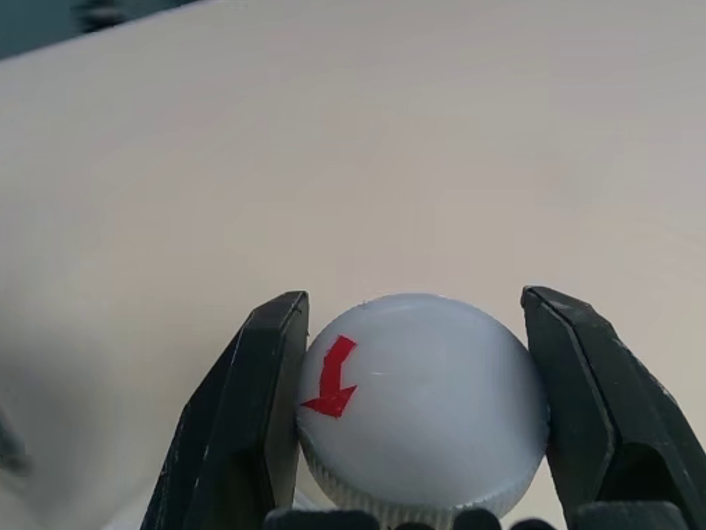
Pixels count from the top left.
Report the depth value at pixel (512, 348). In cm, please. 11.2 cm
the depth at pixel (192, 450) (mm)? 79 mm
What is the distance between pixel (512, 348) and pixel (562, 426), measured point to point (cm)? 1.9 cm
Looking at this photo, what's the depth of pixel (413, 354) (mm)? 108 mm
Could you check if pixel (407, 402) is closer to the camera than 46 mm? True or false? False
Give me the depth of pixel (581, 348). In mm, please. 96 mm
